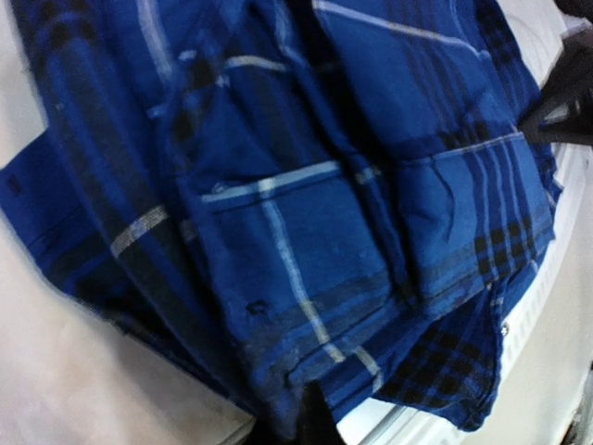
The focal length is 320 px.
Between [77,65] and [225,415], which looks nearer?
[77,65]

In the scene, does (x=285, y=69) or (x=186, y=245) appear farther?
(x=285, y=69)

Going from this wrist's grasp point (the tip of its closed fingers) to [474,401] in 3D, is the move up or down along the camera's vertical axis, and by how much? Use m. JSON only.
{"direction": "down", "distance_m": 0.022}

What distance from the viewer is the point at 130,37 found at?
0.064 m

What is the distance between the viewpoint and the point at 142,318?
77mm

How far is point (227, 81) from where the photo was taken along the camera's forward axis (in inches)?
2.92

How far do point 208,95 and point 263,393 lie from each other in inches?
2.75

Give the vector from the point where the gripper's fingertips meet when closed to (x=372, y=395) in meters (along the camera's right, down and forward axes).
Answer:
(0.029, 0.015, 0.011)

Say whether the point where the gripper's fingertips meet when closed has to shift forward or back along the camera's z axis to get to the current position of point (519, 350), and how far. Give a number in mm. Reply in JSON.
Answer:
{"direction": "forward", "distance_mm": 86}

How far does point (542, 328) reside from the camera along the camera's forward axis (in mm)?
199

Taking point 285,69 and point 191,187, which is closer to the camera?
point 191,187

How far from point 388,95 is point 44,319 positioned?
0.394 feet

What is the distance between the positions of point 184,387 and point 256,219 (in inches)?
2.38

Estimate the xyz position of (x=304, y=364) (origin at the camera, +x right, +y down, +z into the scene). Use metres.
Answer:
(0.003, 0.040, 0.080)

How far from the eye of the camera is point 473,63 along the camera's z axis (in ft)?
0.381

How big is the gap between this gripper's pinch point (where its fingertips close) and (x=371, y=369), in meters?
0.026

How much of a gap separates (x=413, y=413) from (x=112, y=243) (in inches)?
5.92

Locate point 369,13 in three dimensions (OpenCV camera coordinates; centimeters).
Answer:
(2.4, -6.6, 8.5)

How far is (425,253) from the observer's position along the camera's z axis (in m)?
0.090

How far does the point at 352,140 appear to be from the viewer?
0.304 feet

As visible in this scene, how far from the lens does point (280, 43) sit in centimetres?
8.4

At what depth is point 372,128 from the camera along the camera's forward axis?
0.277ft

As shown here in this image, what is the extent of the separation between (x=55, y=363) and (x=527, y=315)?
27.1 centimetres

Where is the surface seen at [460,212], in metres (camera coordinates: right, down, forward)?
(0.054, -0.001, 0.092)
